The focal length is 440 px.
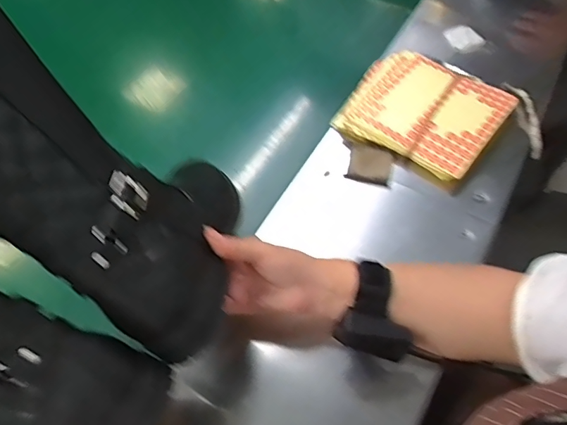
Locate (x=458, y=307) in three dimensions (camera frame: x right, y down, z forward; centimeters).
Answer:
(17.1, 9.3, 43.3)

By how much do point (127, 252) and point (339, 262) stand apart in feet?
0.677

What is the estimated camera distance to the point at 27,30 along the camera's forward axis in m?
1.189

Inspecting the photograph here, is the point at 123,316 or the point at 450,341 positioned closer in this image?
the point at 123,316

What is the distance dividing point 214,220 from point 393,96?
342mm

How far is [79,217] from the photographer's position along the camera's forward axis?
1.005 ft

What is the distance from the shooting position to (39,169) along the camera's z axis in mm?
298

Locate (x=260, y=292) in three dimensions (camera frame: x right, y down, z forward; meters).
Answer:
(-0.023, 0.078, 0.431)

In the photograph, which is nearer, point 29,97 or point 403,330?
point 29,97

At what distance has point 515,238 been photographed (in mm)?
1504

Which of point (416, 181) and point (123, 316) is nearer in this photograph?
point (123, 316)

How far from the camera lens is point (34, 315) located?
0.284 metres

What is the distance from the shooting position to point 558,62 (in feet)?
3.111

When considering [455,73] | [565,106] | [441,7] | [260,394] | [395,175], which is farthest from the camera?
[441,7]

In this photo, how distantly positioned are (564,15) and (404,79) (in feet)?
1.804

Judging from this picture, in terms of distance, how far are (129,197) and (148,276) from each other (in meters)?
0.061

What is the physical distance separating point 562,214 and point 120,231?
4.816ft

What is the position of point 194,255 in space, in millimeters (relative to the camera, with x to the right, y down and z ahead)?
(-73, 35, 364)

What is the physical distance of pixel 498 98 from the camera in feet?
2.025

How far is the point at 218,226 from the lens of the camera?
401 millimetres

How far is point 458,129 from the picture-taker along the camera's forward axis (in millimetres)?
581

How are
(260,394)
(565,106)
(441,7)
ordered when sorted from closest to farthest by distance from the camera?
(260,394) < (565,106) < (441,7)

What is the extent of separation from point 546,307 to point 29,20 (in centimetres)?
133.3
